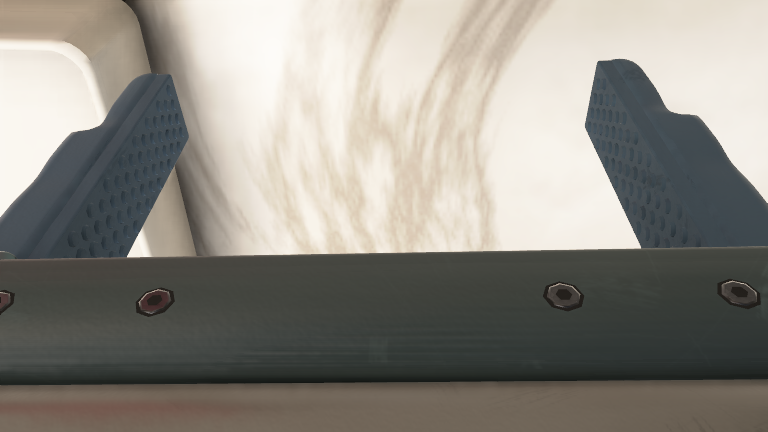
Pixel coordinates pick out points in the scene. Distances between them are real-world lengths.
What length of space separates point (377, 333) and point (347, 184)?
194 mm

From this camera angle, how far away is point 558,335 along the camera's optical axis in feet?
0.22

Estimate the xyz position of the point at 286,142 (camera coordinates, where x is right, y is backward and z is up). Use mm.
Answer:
(-41, -247, 31)

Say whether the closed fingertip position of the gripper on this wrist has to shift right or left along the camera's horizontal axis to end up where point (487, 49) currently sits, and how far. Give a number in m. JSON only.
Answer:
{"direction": "right", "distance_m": 0.039}

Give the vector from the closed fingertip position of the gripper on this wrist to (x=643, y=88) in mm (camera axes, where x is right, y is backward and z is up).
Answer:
(61, 23, -2)

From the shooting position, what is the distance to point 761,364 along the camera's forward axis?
63 mm

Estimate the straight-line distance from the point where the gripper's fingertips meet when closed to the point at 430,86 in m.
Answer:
0.07

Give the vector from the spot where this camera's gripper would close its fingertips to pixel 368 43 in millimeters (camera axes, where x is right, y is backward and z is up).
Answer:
(-5, -58, 32)

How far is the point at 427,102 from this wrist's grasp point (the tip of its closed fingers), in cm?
7.6

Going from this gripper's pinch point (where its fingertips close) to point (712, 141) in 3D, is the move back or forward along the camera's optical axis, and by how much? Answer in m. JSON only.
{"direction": "back", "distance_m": 0.041}

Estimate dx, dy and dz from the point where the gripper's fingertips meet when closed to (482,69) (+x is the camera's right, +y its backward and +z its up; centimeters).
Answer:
(3.8, -6.4, 2.4)

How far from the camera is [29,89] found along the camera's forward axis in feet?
0.76

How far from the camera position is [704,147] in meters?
0.12

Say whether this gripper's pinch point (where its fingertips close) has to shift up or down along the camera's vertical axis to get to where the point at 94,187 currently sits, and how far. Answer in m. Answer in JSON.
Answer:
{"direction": "down", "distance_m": 0.026}

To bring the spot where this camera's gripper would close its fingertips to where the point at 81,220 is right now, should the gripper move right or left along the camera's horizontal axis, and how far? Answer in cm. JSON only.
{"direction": "left", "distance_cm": 5.7}

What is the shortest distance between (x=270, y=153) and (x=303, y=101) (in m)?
0.03

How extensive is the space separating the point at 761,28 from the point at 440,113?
118 mm

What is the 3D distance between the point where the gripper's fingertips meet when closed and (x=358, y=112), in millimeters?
78

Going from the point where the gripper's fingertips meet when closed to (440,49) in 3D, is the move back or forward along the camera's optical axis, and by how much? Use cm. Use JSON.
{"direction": "forward", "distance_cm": 5.9}

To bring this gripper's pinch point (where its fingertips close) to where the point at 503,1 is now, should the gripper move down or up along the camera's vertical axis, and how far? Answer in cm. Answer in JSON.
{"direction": "up", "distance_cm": 4.4}
